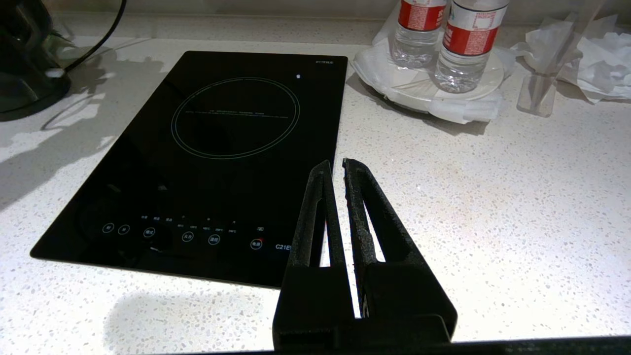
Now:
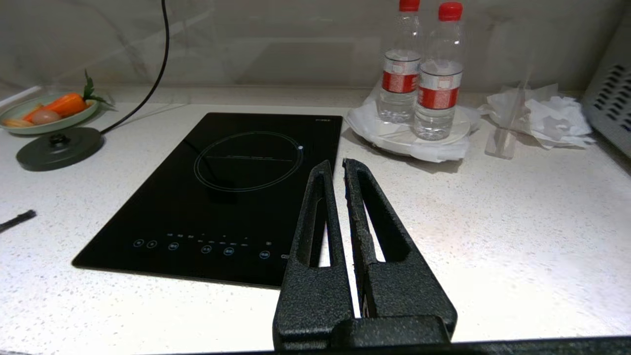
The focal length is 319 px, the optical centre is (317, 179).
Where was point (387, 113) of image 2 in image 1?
[401, 55]
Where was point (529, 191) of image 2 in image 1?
[568, 160]
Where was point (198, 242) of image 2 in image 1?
[178, 227]
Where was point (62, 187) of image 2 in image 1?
[16, 151]
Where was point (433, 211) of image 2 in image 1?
[455, 186]
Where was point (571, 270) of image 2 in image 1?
[615, 266]
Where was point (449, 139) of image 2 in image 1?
[477, 93]
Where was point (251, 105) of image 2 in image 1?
[237, 40]
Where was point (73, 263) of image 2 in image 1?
[32, 253]
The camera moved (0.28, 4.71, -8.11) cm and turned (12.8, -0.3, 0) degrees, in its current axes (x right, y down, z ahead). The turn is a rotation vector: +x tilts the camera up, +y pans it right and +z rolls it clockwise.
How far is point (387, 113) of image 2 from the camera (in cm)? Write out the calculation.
In image 1: (401, 55)
Lens distortion: small
With the camera's turn undone = (401, 55) rotated by (-12.8, 0.3, 0) degrees = (398, 132)
Parallax in y = 132 - 113 = 19 px
Pixels from centre = 132 - 179 = -47 px
Depth = (focal length · move down - pixels from centre · move ahead) / parallax = (319 · 4.71 - (-47) · (-8.11)) / 19 = (1502.49 - 381.17) / 19 = 1121.32 / 19 = 59.0 cm
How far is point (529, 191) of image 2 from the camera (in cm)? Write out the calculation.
In image 1: (568, 160)
Lens distortion: small
With the camera's turn undone = (568, 160) rotated by (-12.8, 0.3, 0) degrees = (574, 232)
Parallax in x = 574 - 529 = 45 px
Pixels from centre = 574 - 317 = 257 px
Depth = (focal length · move right - pixels from centre · move ahead) / parallax = (319 · 0.28 - 257 · (-8.11)) / 45 = (89.32 - (-2084.27)) / 45 = 2173.59 / 45 = 48.3 cm
